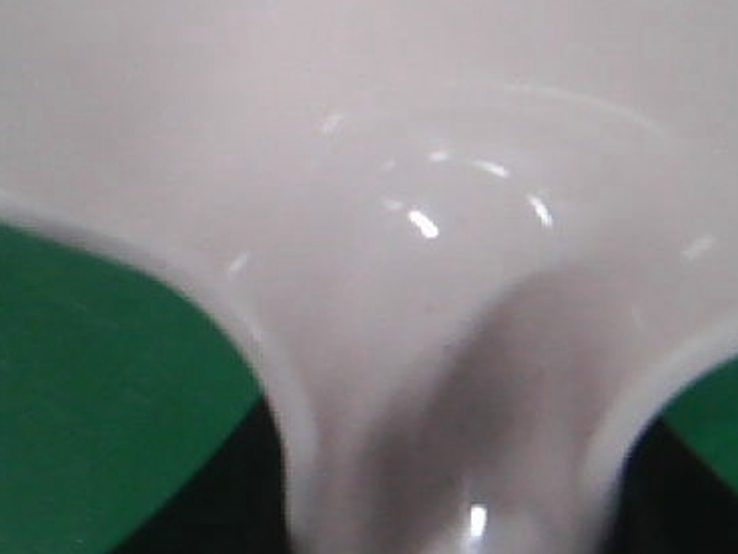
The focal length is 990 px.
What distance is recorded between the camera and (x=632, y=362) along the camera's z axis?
0.380 feet

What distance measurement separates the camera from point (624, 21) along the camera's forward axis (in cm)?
12.8

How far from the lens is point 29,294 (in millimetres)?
212

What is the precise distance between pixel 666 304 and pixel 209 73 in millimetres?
61

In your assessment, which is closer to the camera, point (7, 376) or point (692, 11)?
point (692, 11)

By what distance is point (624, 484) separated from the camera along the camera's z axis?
0.309 ft

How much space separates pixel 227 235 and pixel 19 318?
105 mm

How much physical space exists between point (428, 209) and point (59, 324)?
0.124 m

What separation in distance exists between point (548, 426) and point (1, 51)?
0.247 feet

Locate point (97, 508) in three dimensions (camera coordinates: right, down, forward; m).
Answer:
(-0.066, 0.056, 0.258)

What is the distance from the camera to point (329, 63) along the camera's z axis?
0.134 m

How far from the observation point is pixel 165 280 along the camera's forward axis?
162mm

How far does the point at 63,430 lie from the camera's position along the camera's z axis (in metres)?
0.240

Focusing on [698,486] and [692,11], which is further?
[692,11]

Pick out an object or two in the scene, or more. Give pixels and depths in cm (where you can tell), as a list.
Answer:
- scoop [472, 39]: 13.1 cm
- handle [442, 540]

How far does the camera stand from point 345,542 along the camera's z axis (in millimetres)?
81

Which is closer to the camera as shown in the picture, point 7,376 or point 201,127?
point 201,127

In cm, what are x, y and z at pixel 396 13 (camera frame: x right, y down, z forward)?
(0.3, -3.6, 13.3)
